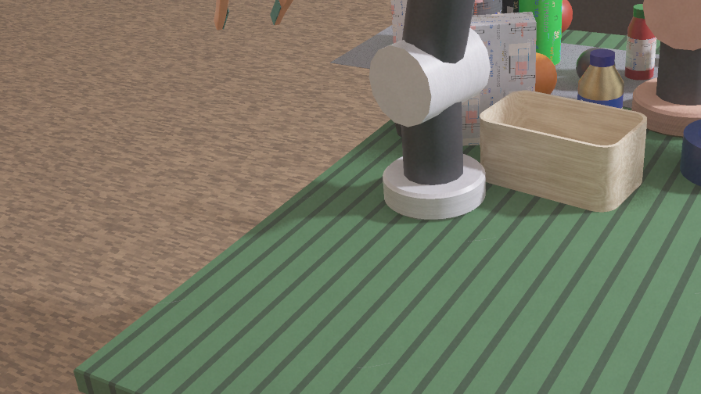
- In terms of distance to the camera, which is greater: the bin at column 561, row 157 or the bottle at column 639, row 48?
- the bottle
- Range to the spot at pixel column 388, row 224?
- 106.9 cm
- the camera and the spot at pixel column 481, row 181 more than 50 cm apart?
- yes
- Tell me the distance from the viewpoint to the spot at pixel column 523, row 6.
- 142.0 cm
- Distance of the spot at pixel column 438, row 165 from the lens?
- 105.9 cm
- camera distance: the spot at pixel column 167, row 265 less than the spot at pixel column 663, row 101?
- no
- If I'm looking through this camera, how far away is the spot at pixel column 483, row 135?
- 111.4 cm
